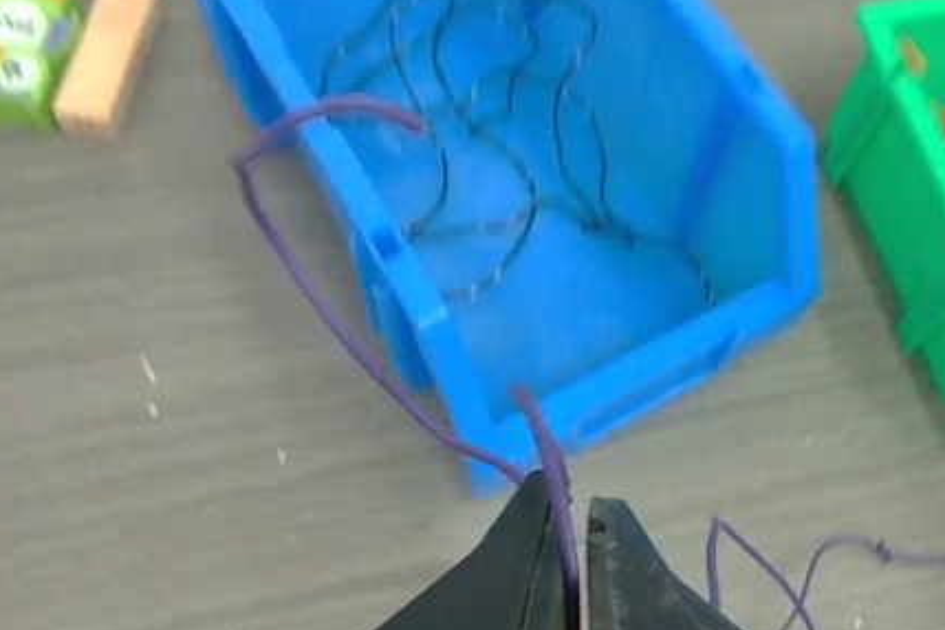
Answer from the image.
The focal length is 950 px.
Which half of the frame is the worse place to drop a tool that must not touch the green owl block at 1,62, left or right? left
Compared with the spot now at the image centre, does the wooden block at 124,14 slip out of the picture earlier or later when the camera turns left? later
